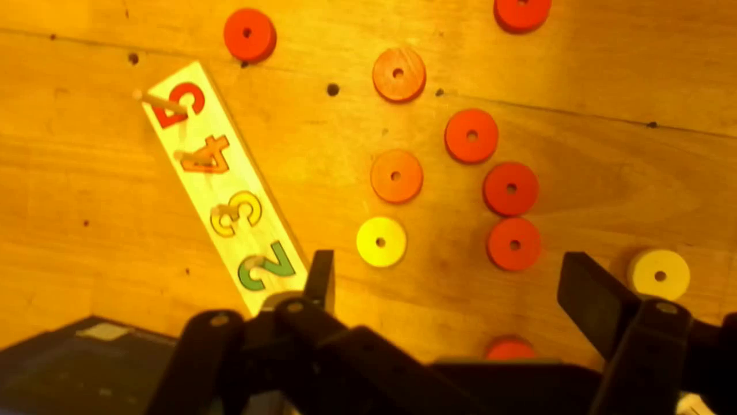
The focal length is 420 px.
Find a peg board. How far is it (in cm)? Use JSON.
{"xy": [224, 178], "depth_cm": 31.0}
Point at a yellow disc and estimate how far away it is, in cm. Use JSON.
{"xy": [382, 254], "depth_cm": 30.2}
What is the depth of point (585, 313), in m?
0.143
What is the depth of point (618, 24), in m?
0.283
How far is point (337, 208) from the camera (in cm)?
31.4
